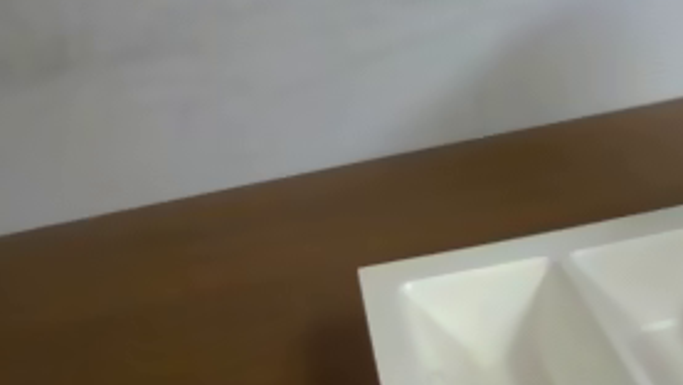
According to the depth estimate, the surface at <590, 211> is 0.500 m from the camera.
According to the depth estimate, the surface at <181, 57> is 0.590 m from the camera.
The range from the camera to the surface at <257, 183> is 0.627 m.
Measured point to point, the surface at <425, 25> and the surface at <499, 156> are 0.109 m apart.
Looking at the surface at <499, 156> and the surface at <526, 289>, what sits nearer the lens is the surface at <526, 289>.
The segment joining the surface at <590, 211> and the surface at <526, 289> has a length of 0.148 m.
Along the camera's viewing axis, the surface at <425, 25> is 0.596 m out.
